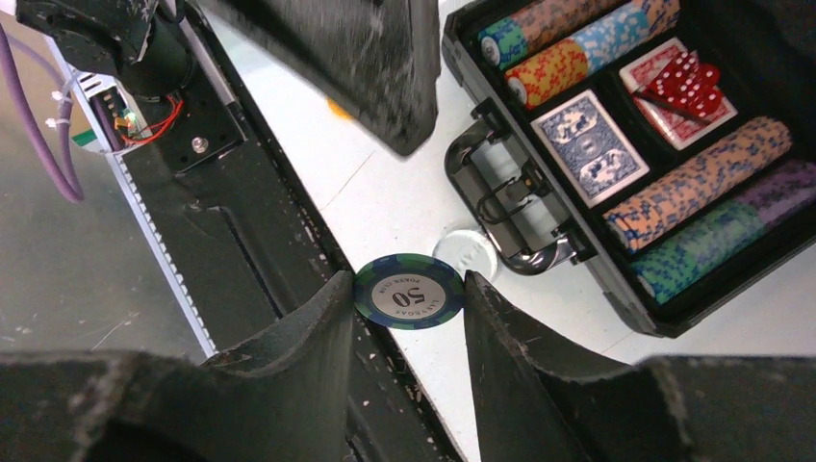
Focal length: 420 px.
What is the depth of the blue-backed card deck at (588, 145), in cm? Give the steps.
Actual size ~ 9.1 cm
Edges: (560, 105), (620, 190)
Size in pixels = sqrt((620 - 560)**2 + (190 - 105)**2) = 104 px
Depth = focal length * actual size / size in pixels = 420 * 9.1 / 104 = 36.8 cm
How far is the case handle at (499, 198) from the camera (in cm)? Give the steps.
Actual size ~ 6.4 cm
Edges: (474, 216), (540, 171)
Size in pixels = sqrt((540 - 474)**2 + (216 - 171)**2) = 80 px
Depth = focal length * actual size / size in pixels = 420 * 6.4 / 80 = 33.6 cm
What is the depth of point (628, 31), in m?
0.359
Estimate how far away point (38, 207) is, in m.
0.375
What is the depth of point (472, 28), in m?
0.370
